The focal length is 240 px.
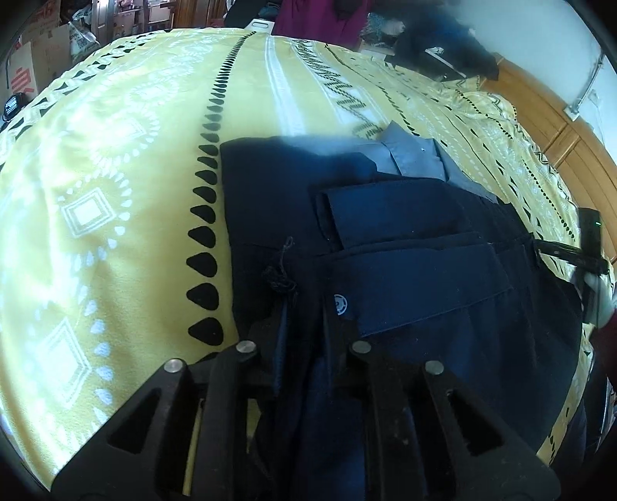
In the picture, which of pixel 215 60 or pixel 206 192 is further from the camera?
pixel 215 60

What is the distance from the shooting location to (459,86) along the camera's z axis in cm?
87.0

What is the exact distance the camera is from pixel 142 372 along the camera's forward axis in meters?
0.080

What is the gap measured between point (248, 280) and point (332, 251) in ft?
0.182

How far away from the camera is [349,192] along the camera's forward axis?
0.568 feet

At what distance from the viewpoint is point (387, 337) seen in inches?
4.80

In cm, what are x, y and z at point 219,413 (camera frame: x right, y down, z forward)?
(-2.2, 4.4, 4.7)

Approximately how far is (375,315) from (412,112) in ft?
1.610

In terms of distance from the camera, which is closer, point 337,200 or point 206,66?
point 337,200

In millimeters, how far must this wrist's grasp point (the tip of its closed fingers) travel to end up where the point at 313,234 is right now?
46

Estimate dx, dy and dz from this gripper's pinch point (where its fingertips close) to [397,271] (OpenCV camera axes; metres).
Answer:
(0.059, -0.018, 0.011)

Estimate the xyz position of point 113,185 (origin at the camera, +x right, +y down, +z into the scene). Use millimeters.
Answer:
(-140, -44, 126)

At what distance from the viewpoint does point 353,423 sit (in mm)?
90

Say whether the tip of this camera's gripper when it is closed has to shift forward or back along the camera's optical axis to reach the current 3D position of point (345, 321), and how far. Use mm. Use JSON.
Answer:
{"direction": "back", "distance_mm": 37}

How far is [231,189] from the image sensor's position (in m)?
0.153

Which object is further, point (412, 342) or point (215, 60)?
point (215, 60)

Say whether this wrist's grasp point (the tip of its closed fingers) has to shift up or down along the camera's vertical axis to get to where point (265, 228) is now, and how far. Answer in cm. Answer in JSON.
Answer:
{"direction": "up", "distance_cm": 4.5}

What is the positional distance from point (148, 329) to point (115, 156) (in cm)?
14.9

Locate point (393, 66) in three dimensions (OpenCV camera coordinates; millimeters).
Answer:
(443, -892, 868)

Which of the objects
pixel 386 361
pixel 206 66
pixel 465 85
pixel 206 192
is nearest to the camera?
pixel 386 361

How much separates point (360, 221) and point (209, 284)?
0.108m

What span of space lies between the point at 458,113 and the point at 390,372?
953 millimetres

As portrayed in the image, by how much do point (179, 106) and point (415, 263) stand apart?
0.276 metres

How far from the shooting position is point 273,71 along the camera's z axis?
33.4cm

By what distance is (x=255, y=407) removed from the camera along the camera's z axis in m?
0.089

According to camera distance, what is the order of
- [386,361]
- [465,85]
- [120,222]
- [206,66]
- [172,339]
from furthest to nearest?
[465,85] → [206,66] → [120,222] → [172,339] → [386,361]

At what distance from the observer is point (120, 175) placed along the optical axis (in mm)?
133
